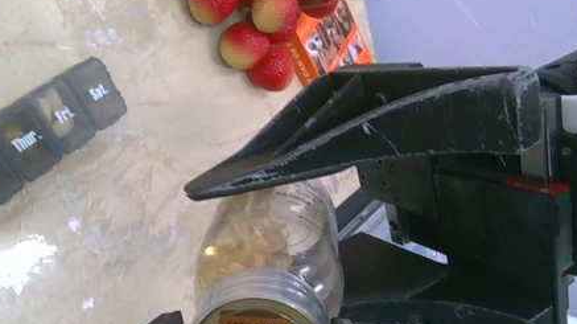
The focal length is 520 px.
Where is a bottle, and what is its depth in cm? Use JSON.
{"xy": [270, 286], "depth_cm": 14.2}
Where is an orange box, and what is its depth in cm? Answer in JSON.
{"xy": [329, 42], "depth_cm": 50.8}
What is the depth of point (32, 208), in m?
0.31
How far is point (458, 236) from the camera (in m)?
0.19
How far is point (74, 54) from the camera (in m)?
0.33
